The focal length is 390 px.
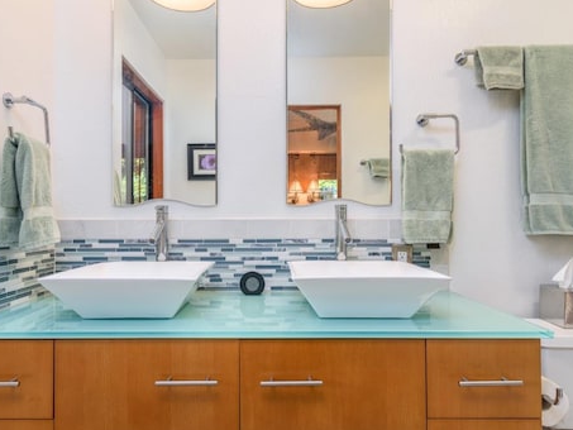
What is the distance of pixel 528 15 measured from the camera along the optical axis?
1705mm

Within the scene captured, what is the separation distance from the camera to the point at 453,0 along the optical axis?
1700 millimetres

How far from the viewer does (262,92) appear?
1.66 meters

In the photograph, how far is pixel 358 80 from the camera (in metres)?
1.66

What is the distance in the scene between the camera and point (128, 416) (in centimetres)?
97

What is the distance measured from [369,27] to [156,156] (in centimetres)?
104

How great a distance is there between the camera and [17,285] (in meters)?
1.32

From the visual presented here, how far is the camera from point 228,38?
1.66 m

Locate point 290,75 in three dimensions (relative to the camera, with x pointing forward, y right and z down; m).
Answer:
(1.66, 0.01, -0.58)

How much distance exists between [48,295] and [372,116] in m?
1.51

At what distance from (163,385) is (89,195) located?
973 millimetres

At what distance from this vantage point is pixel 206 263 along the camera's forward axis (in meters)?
1.52

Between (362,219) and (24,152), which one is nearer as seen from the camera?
(24,152)

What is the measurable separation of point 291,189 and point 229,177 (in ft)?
0.88

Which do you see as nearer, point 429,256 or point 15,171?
point 15,171

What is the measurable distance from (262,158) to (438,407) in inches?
43.2

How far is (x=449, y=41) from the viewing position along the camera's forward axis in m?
1.70

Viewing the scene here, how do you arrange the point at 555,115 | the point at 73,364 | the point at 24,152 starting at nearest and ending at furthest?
the point at 73,364 < the point at 24,152 < the point at 555,115

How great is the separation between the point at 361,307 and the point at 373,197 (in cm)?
66

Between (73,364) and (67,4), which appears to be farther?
(67,4)

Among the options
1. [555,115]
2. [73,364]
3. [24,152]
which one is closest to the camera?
[73,364]

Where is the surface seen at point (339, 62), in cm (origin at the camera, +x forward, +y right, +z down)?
(167, 22, -63)

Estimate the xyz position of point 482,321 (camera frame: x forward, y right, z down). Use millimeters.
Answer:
(1150, 562, 310)
